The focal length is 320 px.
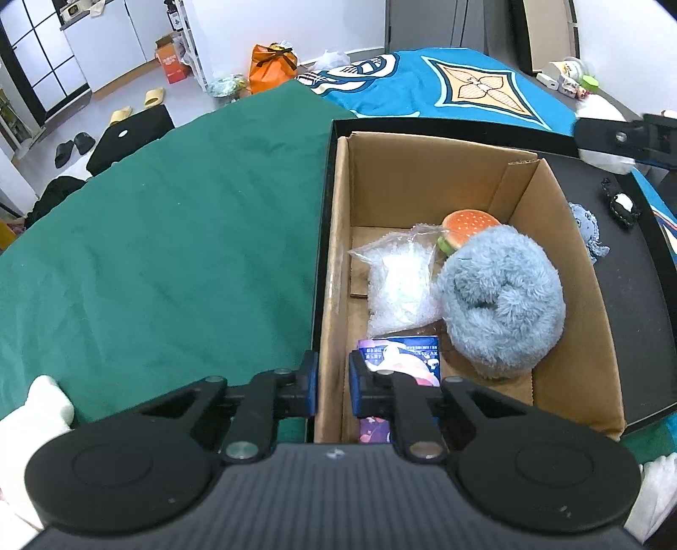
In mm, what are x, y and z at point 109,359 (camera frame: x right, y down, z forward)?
(-210, 73, 235)

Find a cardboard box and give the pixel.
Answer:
[562, 339]

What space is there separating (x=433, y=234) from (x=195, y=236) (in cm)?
22.4

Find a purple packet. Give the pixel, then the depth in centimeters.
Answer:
(406, 360), 17.9 centimeters

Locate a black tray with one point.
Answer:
(634, 305)

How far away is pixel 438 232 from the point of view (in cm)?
20.4

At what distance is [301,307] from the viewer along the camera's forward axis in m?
0.25

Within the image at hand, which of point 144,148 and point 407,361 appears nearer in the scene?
point 407,361

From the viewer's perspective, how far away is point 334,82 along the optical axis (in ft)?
1.35

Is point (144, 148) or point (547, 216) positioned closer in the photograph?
point (547, 216)

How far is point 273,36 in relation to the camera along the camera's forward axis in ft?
3.41

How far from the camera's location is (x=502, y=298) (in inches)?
5.89

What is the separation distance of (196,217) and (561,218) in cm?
32.6

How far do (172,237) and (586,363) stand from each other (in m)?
0.36

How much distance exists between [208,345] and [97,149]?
1041 millimetres

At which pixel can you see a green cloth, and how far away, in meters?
(169, 254), 0.286 meters

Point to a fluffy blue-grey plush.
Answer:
(503, 305)

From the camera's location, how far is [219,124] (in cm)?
38.4

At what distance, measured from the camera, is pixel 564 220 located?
0.16m

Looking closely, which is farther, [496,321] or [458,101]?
[458,101]

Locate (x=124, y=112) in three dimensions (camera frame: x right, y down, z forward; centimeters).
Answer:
(-113.5, -92.2, 124.9)

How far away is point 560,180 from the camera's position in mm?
291

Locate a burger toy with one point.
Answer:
[468, 231]
